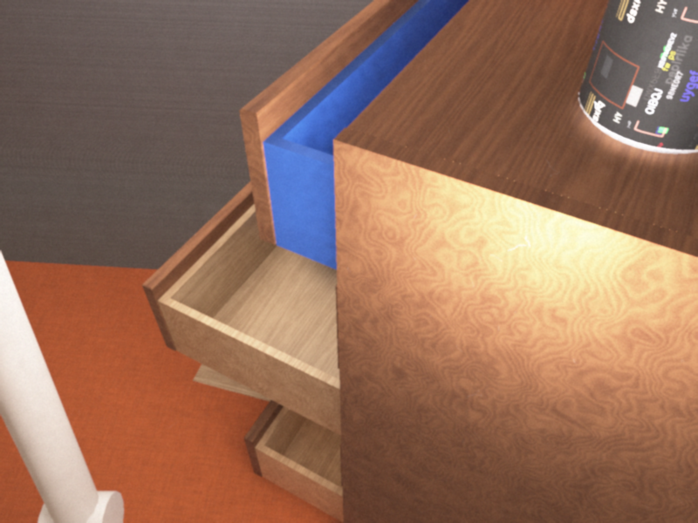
> What depth would a depth sensor at the camera report for point 300,437?
79.3 centimeters
> From the camera, how far is point 411,170?
26.6 centimeters
> I'm trying to tell which is farther from the camera, point 301,431 or point 183,197.
Point 183,197
> Find the distance between point 301,431 and point 337,514.
12.8 centimeters
> Tell me how far into the scene point 337,514 sits, measured from the camera.
71.0 centimeters
> Based on this photo, what's the distance between point 300,437 and point 411,170?
60.6 centimeters
> What's the range from the camera to point 317,492?
69.1 centimeters
